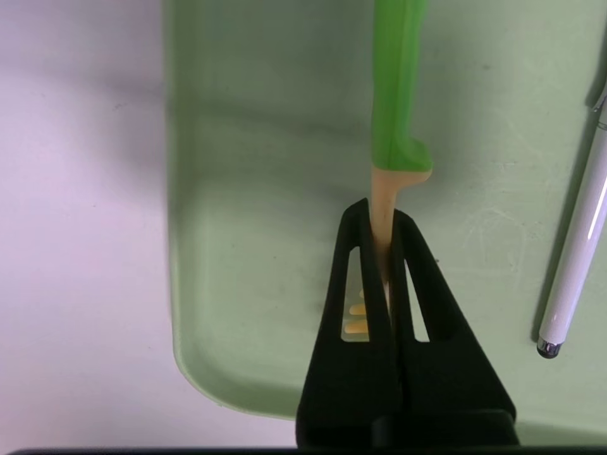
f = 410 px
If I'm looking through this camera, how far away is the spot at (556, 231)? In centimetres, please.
~12.8 cm

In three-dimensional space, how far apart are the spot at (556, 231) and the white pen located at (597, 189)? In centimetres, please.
~2.0 cm

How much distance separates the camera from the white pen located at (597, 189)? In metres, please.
~0.112 m

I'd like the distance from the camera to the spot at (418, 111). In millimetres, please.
~114 mm

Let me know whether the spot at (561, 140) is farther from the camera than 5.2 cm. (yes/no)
yes

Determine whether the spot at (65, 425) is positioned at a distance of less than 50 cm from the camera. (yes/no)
yes

